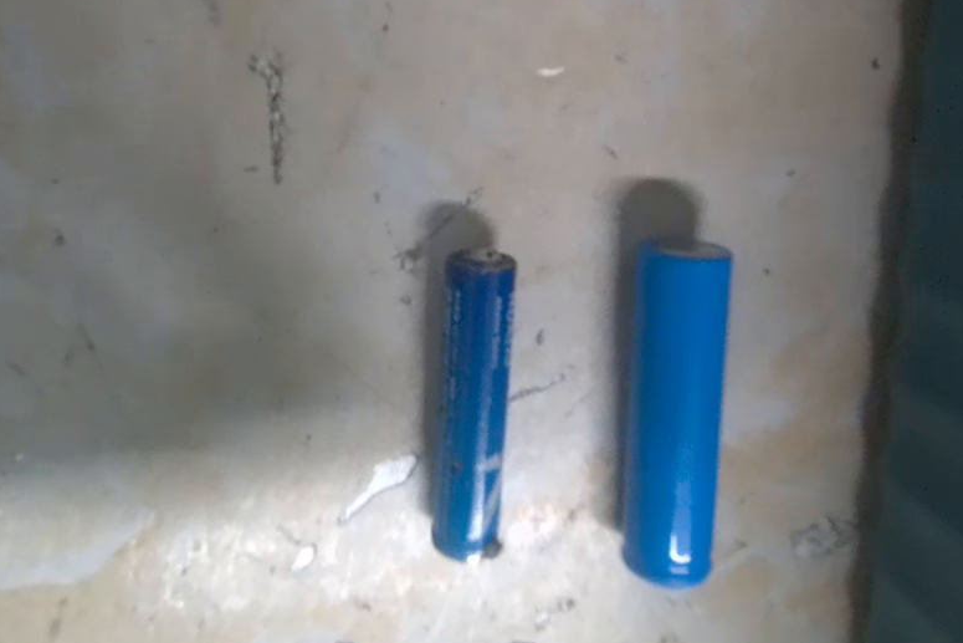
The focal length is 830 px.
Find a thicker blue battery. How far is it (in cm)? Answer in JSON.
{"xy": [684, 272], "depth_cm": 11.9}
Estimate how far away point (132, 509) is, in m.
0.12
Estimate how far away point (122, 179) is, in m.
0.11
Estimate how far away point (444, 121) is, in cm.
12.0
